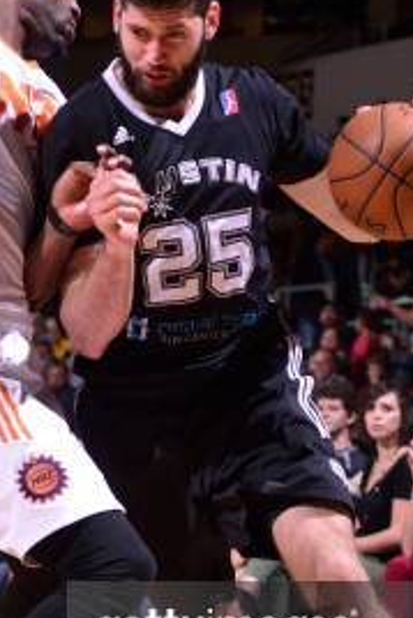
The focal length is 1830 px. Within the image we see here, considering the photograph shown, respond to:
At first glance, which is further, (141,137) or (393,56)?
(393,56)

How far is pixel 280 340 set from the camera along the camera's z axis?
3.89 metres

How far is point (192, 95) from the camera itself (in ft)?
12.5

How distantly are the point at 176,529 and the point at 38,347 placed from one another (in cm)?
919

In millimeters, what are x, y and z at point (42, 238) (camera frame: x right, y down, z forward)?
(-329, -141, 3679)

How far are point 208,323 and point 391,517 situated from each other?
4.05m

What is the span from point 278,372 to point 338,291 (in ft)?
39.7

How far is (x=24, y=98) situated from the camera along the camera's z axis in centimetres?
375

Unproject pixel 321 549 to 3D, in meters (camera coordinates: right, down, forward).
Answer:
(0.23, 0.48, 3.62)

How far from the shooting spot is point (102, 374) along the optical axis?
12.8ft

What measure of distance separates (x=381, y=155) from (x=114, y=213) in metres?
0.82

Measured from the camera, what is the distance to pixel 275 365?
3848 millimetres

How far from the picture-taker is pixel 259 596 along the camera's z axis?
735 centimetres

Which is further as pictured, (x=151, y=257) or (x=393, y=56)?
(x=393, y=56)

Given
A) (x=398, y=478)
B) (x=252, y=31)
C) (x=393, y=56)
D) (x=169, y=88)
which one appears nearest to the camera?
(x=169, y=88)

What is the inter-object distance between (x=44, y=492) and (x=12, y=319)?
440 millimetres

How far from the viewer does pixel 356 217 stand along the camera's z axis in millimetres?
3977

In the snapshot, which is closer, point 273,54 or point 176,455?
point 176,455

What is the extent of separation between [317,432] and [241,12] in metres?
21.4

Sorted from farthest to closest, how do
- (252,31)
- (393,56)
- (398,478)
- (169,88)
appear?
(252,31)
(393,56)
(398,478)
(169,88)

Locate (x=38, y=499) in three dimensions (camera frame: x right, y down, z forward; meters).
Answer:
(-0.31, 0.35, 3.37)

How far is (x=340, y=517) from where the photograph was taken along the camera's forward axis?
372cm

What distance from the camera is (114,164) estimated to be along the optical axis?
3311 mm
